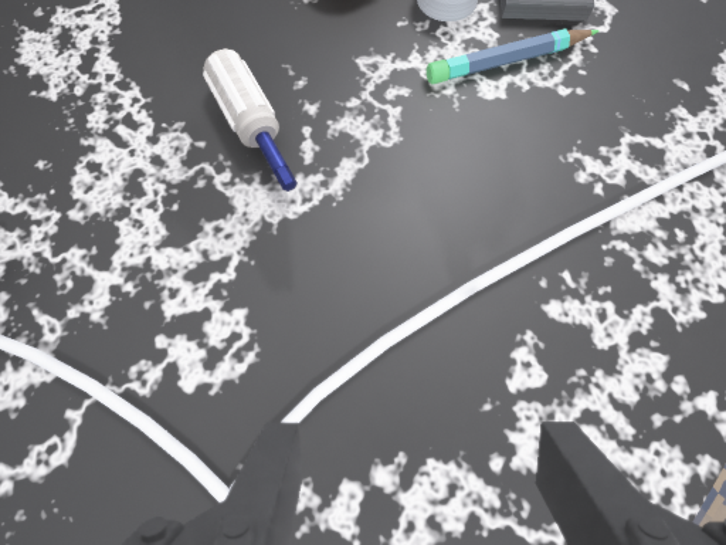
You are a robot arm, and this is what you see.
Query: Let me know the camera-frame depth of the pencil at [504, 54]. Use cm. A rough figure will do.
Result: 24 centimeters.
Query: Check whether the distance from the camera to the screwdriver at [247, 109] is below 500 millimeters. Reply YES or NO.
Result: YES.
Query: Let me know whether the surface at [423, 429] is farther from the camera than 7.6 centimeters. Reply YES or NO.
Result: YES.
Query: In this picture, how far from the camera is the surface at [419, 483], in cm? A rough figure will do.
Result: 18 centimeters.
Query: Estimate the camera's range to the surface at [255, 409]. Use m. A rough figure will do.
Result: 0.19 meters.
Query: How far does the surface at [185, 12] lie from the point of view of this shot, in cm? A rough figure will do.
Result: 26 centimeters.
